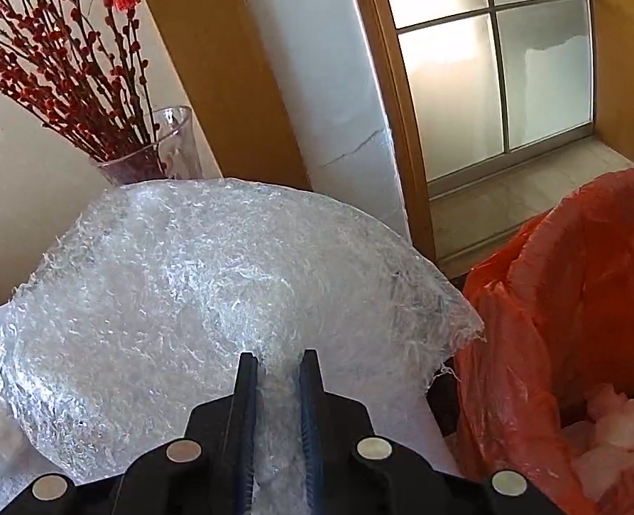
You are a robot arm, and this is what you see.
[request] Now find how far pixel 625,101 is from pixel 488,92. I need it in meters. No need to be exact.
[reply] It's about 0.54 meters.
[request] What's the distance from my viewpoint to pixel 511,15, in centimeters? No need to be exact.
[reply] 110 centimeters, roughly.
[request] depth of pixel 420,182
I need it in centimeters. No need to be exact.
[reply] Looks like 99 centimeters.
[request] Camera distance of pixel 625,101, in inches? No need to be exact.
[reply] Pixel 625,101 sits about 47 inches away.
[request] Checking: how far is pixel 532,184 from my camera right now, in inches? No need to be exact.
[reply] Pixel 532,184 sits about 53 inches away.
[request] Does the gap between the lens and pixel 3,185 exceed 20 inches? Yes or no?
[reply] yes
